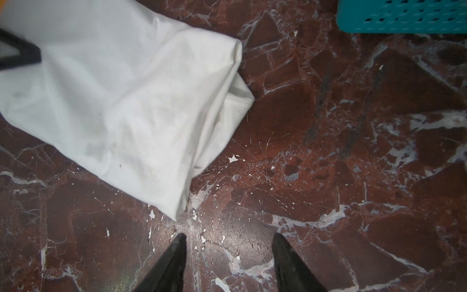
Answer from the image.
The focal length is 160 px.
Estimate the distance between the camera and the teal plastic basket seen at (404,15). No need to be exact.
Approx. 15 cm
If I'm looking through this camera, how far away is the shirt seen at (113,96)? No need to be exact.
Approx. 21 cm
What's the sideways correction so the jaws line up with the shirt seen at (113,96)? No need to be exact.
Left: 14 cm
State the lateral offset of the teal plastic basket seen at (404,15) with respect to the gripper tips. No need to be exact.
Right: 16 cm
What up/down adjustment of the end effector, in its own frame, centers it on the shirt seen at (113,96)? No need to be exact.
Up: 5 cm
